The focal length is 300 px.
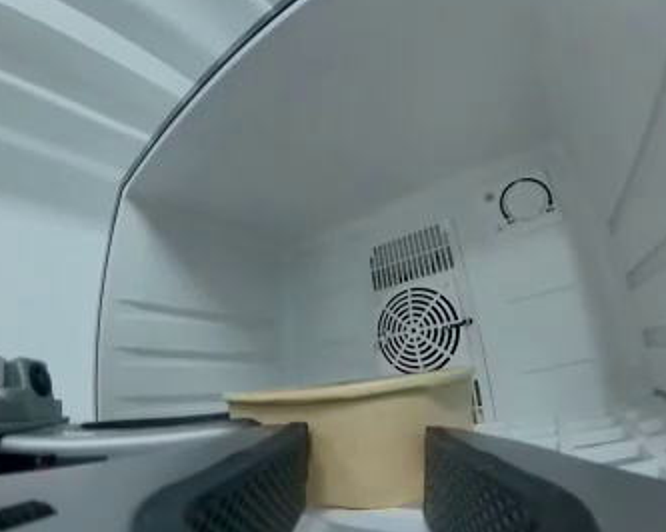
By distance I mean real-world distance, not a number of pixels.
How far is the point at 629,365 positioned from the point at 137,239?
42.1cm

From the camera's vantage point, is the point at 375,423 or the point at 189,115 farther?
the point at 189,115

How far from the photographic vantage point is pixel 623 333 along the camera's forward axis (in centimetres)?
15.6

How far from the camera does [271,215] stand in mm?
321

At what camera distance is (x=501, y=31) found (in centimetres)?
14.2

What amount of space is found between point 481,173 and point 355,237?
151 millimetres

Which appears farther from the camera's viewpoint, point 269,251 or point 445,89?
point 269,251

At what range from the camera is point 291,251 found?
0.39 meters

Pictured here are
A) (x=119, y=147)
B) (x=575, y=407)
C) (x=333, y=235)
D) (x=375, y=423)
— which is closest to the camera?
(x=375, y=423)

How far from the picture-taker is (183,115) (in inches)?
7.96

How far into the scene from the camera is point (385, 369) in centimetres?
27.9

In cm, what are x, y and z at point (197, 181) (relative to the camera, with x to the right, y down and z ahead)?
(-12.3, -7.7, 26.2)

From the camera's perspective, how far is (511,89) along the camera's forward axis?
0.590 feet

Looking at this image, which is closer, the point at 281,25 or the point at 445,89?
the point at 281,25

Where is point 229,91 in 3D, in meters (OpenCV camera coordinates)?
(-0.071, -0.116, 0.186)

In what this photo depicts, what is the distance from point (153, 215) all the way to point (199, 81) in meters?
0.14

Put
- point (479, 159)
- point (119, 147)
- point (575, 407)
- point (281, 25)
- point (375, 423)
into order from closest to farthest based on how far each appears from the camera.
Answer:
point (375, 423), point (281, 25), point (575, 407), point (479, 159), point (119, 147)

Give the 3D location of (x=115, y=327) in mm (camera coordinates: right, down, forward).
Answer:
(-186, 48, 229)

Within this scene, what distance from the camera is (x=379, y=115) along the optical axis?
0.21m

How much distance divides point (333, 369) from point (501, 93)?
0.30 meters

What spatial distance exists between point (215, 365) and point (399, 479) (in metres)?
0.24

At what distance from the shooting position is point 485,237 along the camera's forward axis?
250mm

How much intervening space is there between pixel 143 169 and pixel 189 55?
2.403ft
